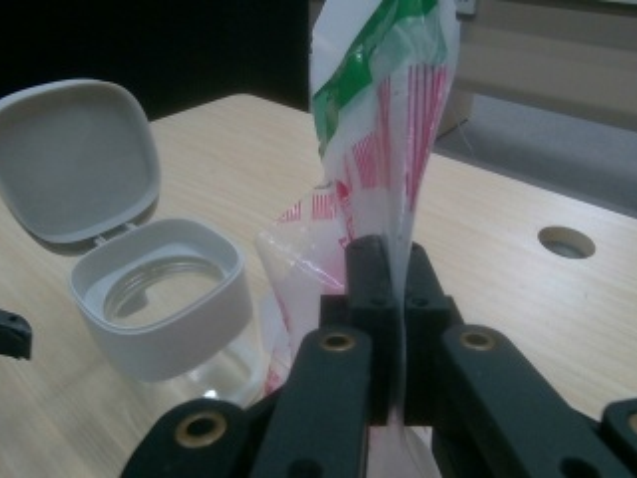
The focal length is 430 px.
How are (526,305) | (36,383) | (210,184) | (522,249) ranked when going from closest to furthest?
(36,383)
(526,305)
(522,249)
(210,184)

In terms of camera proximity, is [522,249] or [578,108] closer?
[522,249]

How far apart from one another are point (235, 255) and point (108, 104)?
0.097 metres

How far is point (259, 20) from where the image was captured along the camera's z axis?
4.171 feet

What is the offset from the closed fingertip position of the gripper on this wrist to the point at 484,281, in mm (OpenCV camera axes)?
(122, 29, 237)

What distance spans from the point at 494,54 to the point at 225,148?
4.516 ft

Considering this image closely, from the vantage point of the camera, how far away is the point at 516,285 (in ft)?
1.127

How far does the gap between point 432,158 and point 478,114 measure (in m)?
2.076

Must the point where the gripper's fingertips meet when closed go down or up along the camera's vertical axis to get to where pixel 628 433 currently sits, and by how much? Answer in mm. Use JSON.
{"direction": "down", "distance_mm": 18}

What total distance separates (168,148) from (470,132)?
1.961m

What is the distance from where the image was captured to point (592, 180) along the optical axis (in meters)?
1.808

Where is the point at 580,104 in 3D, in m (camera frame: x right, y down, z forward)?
(0.898, -0.460, 1.430)

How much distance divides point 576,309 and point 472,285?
0.256ft

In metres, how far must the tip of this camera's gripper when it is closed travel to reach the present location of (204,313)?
0.112

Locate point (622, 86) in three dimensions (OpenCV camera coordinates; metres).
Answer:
(0.968, -0.485, 1.321)

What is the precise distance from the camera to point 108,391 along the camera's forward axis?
28.1 centimetres

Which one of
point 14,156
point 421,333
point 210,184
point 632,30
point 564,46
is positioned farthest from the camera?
point 564,46

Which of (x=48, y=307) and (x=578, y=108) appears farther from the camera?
(x=578, y=108)

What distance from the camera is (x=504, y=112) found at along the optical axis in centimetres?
237.8

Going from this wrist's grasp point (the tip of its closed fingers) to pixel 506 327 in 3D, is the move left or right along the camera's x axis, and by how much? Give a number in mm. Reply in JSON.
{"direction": "right", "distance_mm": 124}

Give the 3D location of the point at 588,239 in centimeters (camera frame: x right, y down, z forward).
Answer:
(25.2, 0.1, 39.1)

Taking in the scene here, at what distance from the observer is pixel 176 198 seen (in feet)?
1.510

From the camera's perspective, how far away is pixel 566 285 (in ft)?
1.122

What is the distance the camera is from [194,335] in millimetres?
199

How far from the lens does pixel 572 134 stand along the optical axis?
2.154 m

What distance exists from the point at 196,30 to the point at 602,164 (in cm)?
180.9
